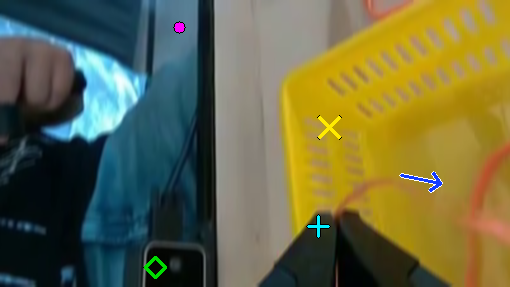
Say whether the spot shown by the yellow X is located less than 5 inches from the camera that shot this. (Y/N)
N

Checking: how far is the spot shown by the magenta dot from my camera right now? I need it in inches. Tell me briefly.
Roughly 83.6 inches from the viewpoint.

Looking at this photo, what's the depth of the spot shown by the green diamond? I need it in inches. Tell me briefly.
Approximately 10.1 inches.

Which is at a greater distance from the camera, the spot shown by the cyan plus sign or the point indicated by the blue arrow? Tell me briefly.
I think the point indicated by the blue arrow.

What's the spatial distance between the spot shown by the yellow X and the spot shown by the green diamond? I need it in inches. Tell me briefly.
~5.5 inches

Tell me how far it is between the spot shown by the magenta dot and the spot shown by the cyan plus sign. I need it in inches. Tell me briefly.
84.7 inches

